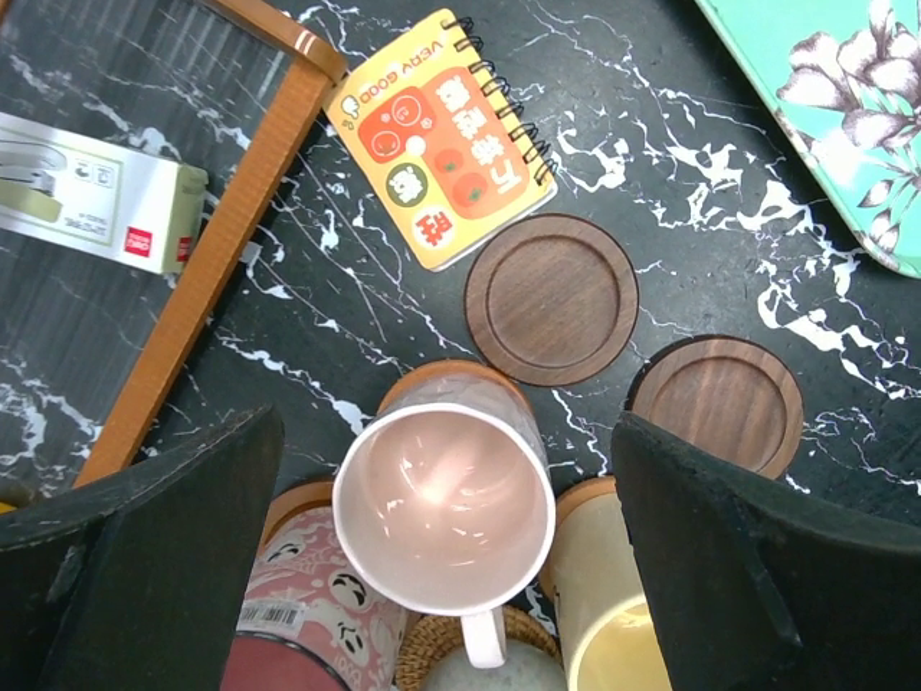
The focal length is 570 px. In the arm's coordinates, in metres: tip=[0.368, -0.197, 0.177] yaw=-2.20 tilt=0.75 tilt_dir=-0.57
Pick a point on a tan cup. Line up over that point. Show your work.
Tan cup: pixel (609, 644)
Where the gripper would land: (466, 348)
Offset right in the image ~ 0.070 m
Offset up in the image ~ -0.133 m
Image right, in the arm's axes = (cos(yaw), sin(yaw)) = (cos(-2.20), sin(-2.20)) = (-0.589, -0.808)
Image up, in the arm's axes = (-sin(yaw), cos(yaw)) = (0.808, -0.589)
Move = offset right * image right + offset up * image up = 0.070 * (-0.589, -0.808) + (-0.133) * (0.808, -0.589) = (-0.149, 0.022) m
Target = tip + move = (0.368, -0.197) + (-0.149, 0.022) = (0.219, -0.175) m
Distance to move = sqrt((-0.149)**2 + 0.022**2) = 0.151 m
Lined up to begin with (within 0.02 m)? 0.151 >= 0.02, so no
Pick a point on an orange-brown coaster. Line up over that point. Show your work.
Orange-brown coaster: pixel (551, 287)
Where the gripper would land: (466, 348)
Offset right in the image ~ 0.044 m
Offset up in the image ~ 0.032 m
Image right, in the arm's axes = (cos(yaw), sin(yaw)) = (cos(-2.20), sin(-2.20)) = (-0.589, -0.808)
Image up, in the arm's axes = (-sin(yaw), cos(yaw)) = (0.808, -0.589)
Move = offset right * image right + offset up * image up = 0.044 * (-0.589, -0.808) + 0.032 * (0.808, -0.589) = (0.000, -0.054) m
Target = tip + move = (0.368, -0.197) + (0.000, -0.054) = (0.368, -0.251) m
Distance to move = sqrt(0.000**2 + (-0.054)**2) = 0.054 m
Lined up to begin with (within 0.02 m)? 0.054 >= 0.02, so no
